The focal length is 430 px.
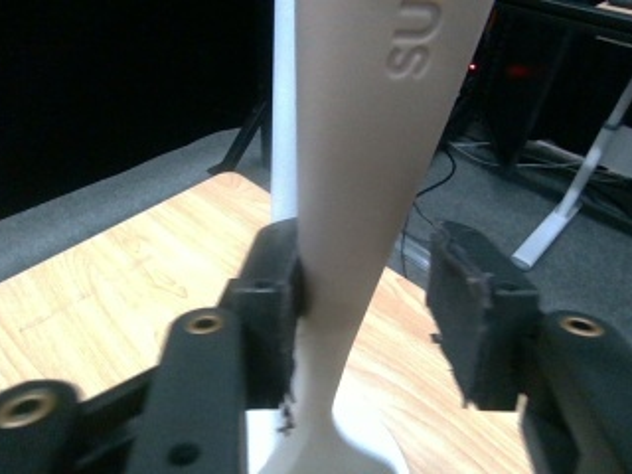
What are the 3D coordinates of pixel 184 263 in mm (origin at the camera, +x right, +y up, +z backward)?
(-158, -32, -517)

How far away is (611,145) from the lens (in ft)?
4.479

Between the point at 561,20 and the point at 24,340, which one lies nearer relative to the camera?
the point at 24,340

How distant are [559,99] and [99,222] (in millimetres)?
1819

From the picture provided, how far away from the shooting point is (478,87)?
1900 millimetres

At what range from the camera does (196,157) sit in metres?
1.741

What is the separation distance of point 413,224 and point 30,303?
125.4 centimetres

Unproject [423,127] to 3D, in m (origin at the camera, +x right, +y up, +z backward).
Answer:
(0.017, 0.018, -0.069)

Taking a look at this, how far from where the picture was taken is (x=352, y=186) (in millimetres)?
76

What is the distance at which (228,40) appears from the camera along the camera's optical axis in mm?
1489

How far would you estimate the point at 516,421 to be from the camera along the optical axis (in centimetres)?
38.9

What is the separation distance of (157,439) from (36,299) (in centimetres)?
50.7

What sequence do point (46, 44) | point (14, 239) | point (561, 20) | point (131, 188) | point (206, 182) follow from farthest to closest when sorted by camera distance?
point (131, 188), point (14, 239), point (46, 44), point (561, 20), point (206, 182)

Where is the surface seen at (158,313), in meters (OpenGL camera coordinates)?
(-0.168, -0.082, -0.461)

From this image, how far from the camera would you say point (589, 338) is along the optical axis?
6.5 centimetres

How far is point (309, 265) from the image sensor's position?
88mm

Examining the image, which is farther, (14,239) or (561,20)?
(14,239)

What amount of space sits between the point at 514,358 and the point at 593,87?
6.377 ft

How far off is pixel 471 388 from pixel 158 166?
1.752 metres

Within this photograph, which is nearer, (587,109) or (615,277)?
(615,277)

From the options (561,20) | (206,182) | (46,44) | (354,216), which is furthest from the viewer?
(46,44)

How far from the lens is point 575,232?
1.546m

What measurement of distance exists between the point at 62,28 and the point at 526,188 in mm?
1683
